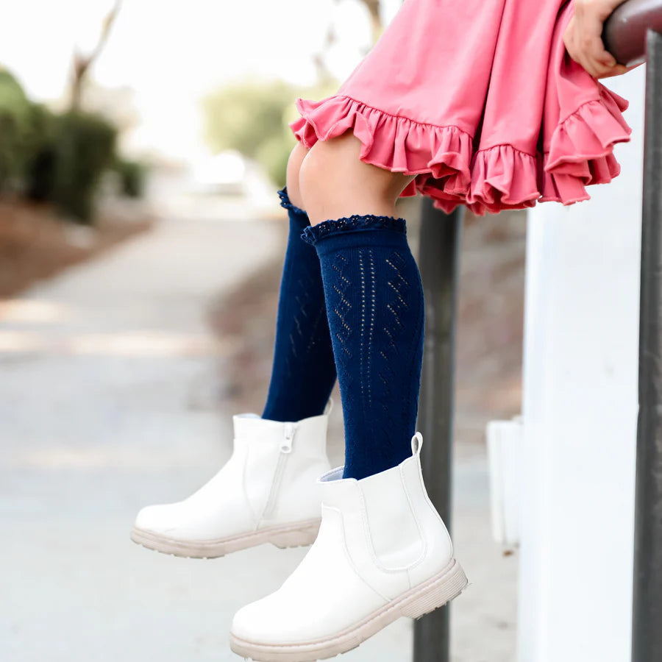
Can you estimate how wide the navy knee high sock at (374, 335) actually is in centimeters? 8 cm
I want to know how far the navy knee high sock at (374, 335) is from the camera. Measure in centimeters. 122 cm
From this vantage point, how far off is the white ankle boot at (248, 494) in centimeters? 140 cm
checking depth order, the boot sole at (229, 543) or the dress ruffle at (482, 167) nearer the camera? The dress ruffle
